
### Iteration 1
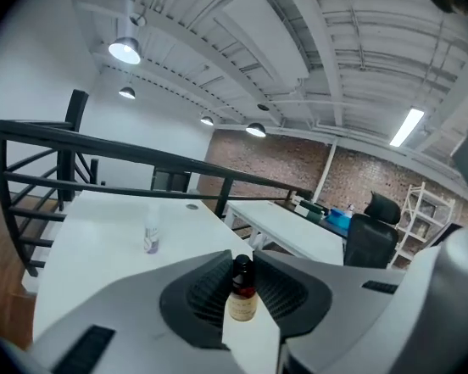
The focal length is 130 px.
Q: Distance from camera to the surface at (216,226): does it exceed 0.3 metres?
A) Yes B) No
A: A)
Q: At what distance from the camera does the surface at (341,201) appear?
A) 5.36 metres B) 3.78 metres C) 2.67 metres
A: C)
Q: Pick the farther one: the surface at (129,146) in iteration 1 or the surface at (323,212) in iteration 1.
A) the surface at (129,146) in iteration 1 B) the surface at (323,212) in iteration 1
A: B)
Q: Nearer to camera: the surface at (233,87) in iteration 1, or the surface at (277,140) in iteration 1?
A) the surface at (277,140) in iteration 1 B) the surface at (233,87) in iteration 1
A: B)

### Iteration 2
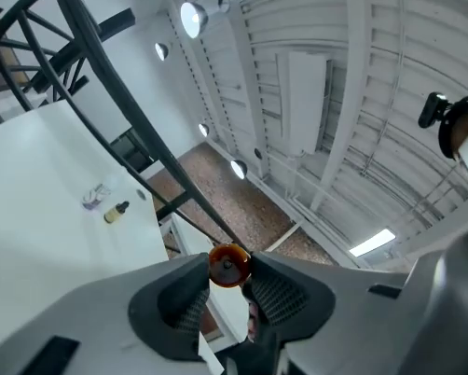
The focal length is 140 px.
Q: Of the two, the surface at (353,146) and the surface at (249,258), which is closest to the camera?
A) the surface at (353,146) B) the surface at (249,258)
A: B)
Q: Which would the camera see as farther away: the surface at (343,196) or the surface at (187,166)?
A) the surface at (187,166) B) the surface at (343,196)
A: A)
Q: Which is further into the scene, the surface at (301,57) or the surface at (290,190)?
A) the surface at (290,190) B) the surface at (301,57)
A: A)
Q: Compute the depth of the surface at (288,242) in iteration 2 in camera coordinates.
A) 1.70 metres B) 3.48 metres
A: B)
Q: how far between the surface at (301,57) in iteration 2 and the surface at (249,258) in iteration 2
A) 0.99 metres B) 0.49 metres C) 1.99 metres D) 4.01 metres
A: C)
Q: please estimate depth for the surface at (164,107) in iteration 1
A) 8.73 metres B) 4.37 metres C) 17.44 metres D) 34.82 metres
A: B)
